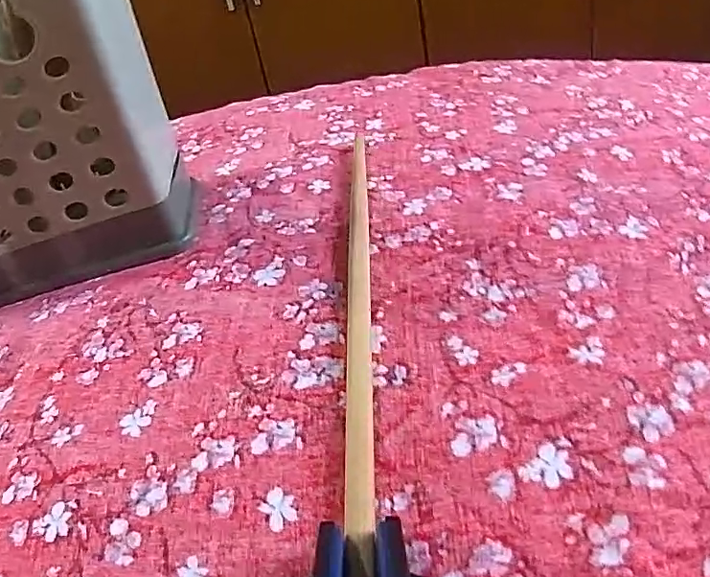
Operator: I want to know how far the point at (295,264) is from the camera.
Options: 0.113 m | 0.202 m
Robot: 0.202 m
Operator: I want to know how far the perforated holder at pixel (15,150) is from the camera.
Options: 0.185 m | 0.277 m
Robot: 0.185 m
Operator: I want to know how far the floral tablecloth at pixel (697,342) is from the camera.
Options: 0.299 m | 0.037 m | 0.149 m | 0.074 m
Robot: 0.149 m
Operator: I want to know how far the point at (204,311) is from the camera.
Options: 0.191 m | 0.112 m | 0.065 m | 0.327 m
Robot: 0.191 m
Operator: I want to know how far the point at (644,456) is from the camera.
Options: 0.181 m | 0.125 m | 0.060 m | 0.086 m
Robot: 0.125 m
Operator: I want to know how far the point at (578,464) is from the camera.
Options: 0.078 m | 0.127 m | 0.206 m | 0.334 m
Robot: 0.127 m
